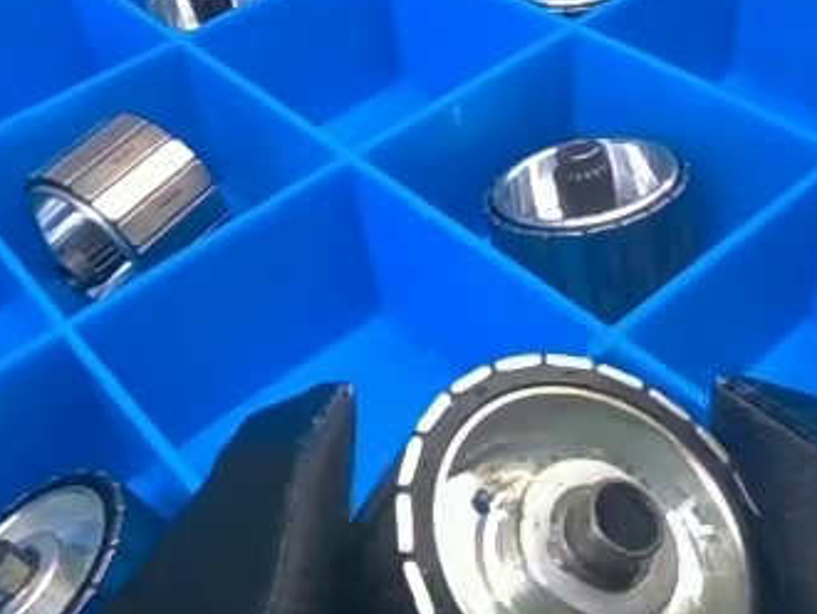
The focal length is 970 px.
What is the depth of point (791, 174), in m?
0.153
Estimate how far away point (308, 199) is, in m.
0.157
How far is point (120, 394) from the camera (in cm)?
12.9
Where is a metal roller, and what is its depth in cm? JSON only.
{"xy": [565, 607], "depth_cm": 7.8}
